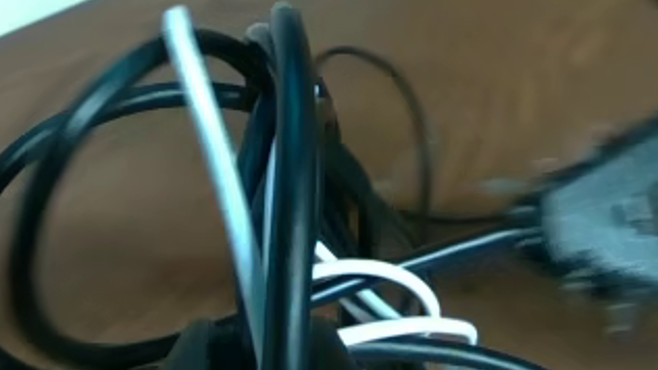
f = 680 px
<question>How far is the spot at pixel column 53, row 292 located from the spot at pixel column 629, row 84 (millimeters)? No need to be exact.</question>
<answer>524mm.</answer>
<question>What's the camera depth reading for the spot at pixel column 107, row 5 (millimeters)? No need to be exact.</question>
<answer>571mm.</answer>
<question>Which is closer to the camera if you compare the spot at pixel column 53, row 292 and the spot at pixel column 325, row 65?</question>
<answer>The spot at pixel column 53, row 292.</answer>
